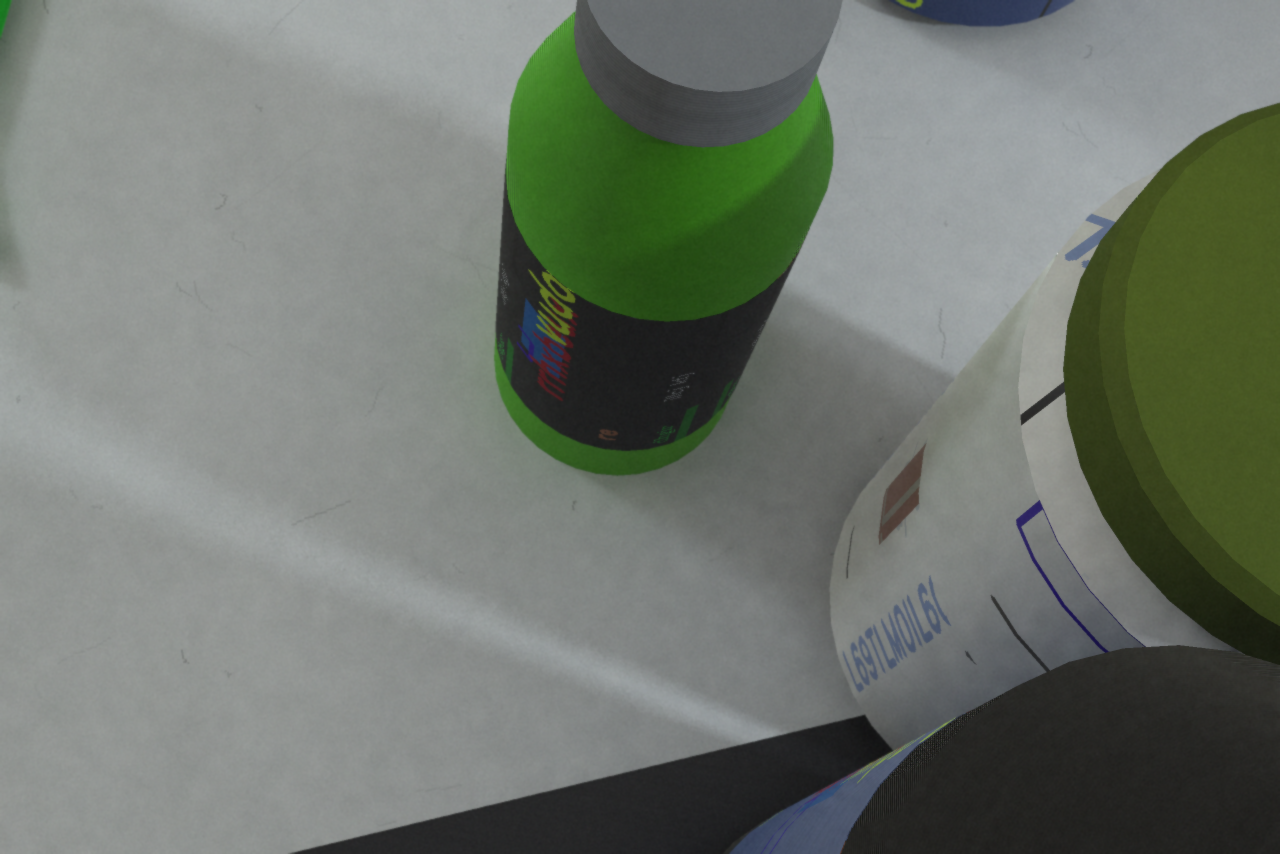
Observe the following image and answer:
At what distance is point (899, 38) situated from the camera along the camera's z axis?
1.101ft

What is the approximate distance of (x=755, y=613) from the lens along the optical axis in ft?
0.969

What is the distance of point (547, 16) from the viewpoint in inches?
12.94

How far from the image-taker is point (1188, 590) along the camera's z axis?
0.576 feet

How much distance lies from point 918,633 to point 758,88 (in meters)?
0.093

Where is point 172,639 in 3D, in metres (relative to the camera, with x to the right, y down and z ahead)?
(-0.079, 0.036, 0.283)

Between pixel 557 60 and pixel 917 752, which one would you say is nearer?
pixel 917 752

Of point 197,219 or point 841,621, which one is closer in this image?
point 841,621

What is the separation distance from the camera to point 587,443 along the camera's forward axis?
0.285 metres

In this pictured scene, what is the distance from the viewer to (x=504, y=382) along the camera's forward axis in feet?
0.962

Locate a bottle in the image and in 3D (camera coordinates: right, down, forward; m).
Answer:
(654, 217), at (0.002, -0.026, 0.210)

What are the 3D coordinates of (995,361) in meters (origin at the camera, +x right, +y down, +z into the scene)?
(0.044, -0.008, 0.208)

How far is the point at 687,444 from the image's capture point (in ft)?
0.969

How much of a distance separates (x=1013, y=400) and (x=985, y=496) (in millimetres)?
16

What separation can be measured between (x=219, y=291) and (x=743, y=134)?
13.9 cm

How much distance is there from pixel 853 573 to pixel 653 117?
106 millimetres

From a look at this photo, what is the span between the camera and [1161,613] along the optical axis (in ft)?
0.604
